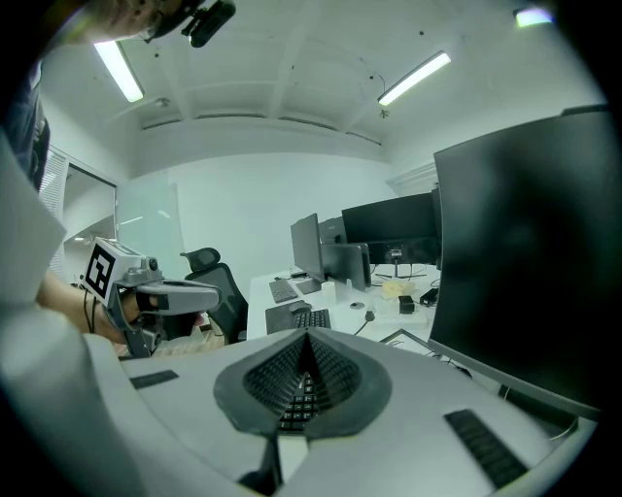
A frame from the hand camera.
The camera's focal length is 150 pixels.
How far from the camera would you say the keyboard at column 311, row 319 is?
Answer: About 0.53 metres
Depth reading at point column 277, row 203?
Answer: About 2.03 metres
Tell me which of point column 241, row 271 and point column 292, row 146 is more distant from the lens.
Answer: Point column 292, row 146
